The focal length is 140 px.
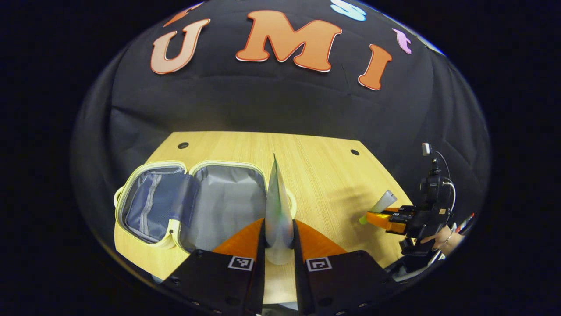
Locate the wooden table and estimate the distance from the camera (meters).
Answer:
[316,175], 0.499 meters

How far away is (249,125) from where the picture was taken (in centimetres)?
64.5

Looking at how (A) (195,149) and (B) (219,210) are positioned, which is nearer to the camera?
(B) (219,210)

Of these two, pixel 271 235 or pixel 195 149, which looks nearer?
pixel 271 235

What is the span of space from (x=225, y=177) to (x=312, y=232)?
1.190ft

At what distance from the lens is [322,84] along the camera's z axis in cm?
49.9

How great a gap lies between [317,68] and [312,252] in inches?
24.43

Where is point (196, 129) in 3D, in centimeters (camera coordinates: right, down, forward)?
(-42.8, -18.4, 61.6)

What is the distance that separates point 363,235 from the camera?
0.298 m

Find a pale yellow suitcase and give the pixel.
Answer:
[149,186]

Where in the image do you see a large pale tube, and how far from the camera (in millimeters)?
(277, 206), 111 millimeters

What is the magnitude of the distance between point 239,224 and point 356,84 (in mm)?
760

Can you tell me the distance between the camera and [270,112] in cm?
60.2

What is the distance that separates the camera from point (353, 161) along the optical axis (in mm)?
609

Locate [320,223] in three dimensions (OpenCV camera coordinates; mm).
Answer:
(112, 193, 337)

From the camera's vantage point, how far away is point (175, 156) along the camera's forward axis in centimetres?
48.4

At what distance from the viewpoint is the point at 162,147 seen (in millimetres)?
515

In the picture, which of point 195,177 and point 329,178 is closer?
point 195,177

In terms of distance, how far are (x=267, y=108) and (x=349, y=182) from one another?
19.35 inches

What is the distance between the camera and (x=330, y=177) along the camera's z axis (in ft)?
1.632
